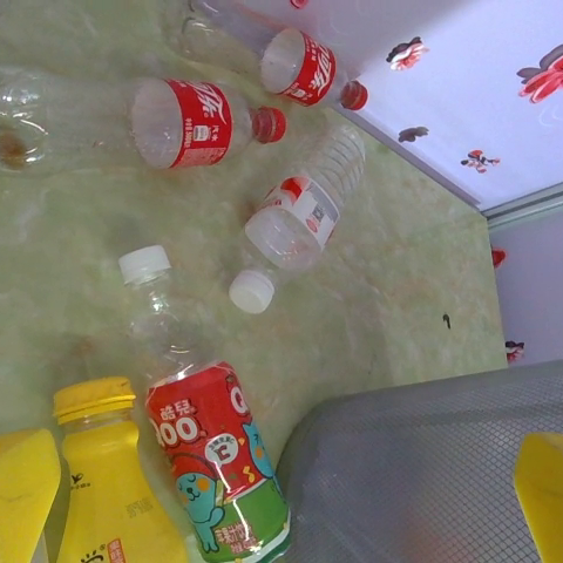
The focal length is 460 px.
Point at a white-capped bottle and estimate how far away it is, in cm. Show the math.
Position in the image: (289, 231)
Edges: (268, 196), (327, 240)
Apparent size = √((327 − 268)² + (240 − 196)²) = 74 px
Real size ≈ 6.2 cm
Distance from the camera = focal length × real size / apparent size = 460 × 6.2 / 74 = 38.5 cm
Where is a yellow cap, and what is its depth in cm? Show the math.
Position in the image: (109, 393)
Edges: (54, 407), (131, 389)
Apparent size = √((131 − 54)² + (407 − 389)²) = 79 px
Real size ≈ 4.2 cm
Distance from the camera = focal length × real size / apparent size = 460 × 4.2 / 79 = 24.5 cm
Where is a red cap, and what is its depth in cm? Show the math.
Position in the image: (269, 122)
Edges: (269, 107), (269, 142)
Apparent size = 142 − 107 = 35 px
Real size ≈ 3.0 cm
Distance from the camera = focal length × real size / apparent size = 460 × 3.0 / 35 = 39.4 cm
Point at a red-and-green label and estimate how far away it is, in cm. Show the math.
Position in the image: (208, 434)
Edges: (176, 486), (265, 452)
Apparent size = √((265 − 176)² + (486 − 452)²) = 95 px
Real size ≈ 5.7 cm
Distance from the camera = focal length × real size / apparent size = 460 × 5.7 / 95 = 27.6 cm
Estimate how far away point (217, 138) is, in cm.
33.7
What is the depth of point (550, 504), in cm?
8.1
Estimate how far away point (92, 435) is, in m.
0.24
